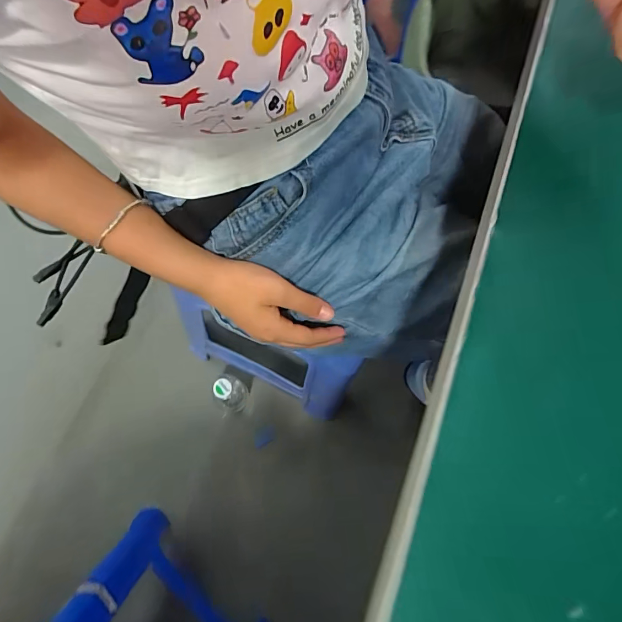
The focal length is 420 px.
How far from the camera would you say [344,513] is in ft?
3.100

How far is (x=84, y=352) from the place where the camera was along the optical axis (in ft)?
3.076

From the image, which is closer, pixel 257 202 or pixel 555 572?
pixel 257 202

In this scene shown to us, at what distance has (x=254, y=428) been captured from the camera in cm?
94.3

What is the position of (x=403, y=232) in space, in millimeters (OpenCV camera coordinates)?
(81, -72, 377)

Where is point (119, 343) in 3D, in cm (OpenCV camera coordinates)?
(-43.9, 7.1, 93.4)

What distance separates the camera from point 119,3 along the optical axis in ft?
0.476

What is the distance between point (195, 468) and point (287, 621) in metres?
0.327

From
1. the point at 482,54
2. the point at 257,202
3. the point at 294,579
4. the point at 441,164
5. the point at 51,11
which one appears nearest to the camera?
the point at 51,11

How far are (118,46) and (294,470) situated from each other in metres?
0.916

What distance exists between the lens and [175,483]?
898 millimetres

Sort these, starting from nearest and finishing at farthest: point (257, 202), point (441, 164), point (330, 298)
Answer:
1. point (257, 202)
2. point (330, 298)
3. point (441, 164)

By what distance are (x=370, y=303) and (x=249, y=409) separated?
2.001ft

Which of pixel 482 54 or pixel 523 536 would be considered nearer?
pixel 523 536

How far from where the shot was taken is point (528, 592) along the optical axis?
44.0cm

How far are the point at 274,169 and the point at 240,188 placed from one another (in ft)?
0.103

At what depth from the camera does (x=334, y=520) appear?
942mm

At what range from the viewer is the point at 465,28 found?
745 millimetres

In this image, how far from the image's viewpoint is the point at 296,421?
0.959 metres

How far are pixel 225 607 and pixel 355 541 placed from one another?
282mm

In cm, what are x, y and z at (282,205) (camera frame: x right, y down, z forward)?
(-2.3, -8.5, 32.6)

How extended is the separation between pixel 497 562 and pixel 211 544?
615 mm

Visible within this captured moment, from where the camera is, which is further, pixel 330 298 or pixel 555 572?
pixel 555 572
